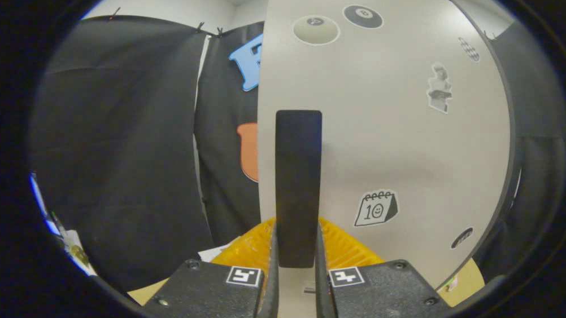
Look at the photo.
Estimate, in the real 3D scene, the distance from the tall black handle near x=298, y=180 to the white shoe cabinet door near x=392, y=129. Answer in meters.

0.102 m.

What's the z-distance of the tall black handle near x=298, y=180 from the camera? Answer in meters.

0.123 m.

Who's closer to the camera, pixel x=223, y=171 or the white shoe cabinet door near x=392, y=129?

The white shoe cabinet door near x=392, y=129.

Depth estimate for pixel x=294, y=105, please. Answer in meters.

0.157 m.

Depth of pixel x=335, y=182 from the viewer? Answer in meters.

0.159 m.

is pixel x=354, y=84 nearer to camera compared to pixel x=145, y=98
Reply YES or NO.

YES.

